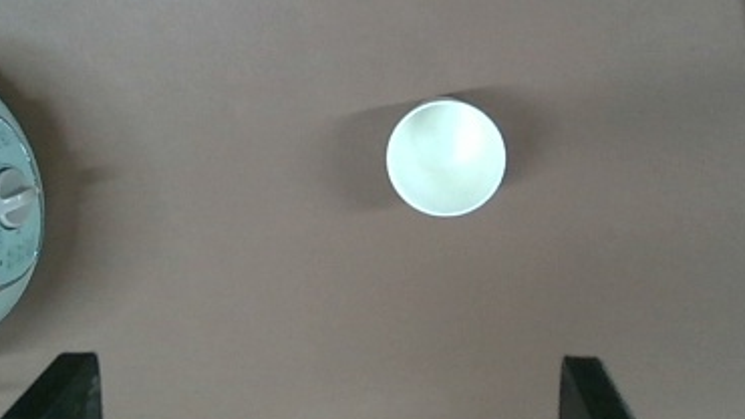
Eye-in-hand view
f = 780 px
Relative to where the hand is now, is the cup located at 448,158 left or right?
My answer: right.
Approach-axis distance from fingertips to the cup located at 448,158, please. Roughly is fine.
14 in forward.
